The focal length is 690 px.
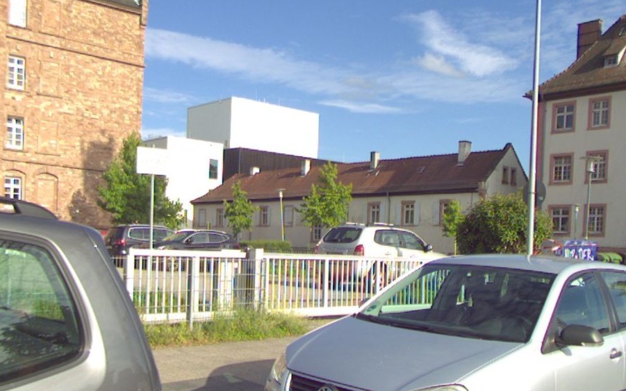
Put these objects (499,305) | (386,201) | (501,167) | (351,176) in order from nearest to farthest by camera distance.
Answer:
(499,305)
(501,167)
(386,201)
(351,176)

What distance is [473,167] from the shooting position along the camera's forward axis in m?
54.8

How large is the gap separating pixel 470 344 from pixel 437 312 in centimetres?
169

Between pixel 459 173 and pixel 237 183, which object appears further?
pixel 237 183

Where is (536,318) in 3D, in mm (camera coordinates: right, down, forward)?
(1405, 764, 4551)

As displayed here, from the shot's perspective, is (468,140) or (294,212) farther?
(294,212)

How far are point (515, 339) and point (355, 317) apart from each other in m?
1.13

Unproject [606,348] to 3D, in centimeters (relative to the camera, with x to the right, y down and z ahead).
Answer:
(193, 99, 477)

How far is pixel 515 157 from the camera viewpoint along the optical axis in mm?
54681

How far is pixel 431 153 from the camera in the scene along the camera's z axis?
59789 millimetres

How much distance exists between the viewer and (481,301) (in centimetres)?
586

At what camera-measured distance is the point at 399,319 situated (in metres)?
4.83

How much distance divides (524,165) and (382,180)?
1131cm

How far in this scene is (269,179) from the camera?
238 ft

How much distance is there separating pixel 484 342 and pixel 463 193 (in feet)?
165

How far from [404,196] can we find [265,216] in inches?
702

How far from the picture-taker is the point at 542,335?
14.5ft

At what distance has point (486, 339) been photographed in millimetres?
4266

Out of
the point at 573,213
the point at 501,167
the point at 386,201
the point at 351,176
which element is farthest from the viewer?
the point at 351,176

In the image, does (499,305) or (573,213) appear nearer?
(499,305)

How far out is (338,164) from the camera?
220 feet

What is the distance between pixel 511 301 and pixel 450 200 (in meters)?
48.4

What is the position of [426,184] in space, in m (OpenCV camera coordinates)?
(8.73, -0.70, 55.69)
